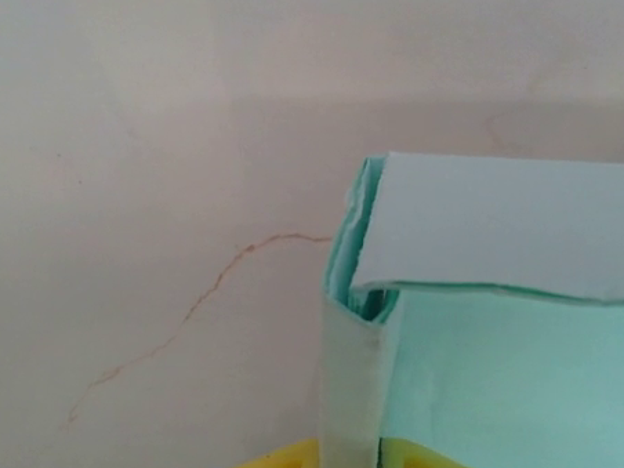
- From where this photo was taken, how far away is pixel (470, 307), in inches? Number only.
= 5.5
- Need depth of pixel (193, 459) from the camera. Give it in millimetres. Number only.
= 134
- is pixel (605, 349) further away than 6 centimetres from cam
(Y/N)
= Y.
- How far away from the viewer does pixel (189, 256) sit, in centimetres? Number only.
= 15.4
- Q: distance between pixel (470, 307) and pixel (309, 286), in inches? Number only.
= 1.7
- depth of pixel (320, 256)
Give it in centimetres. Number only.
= 15.5
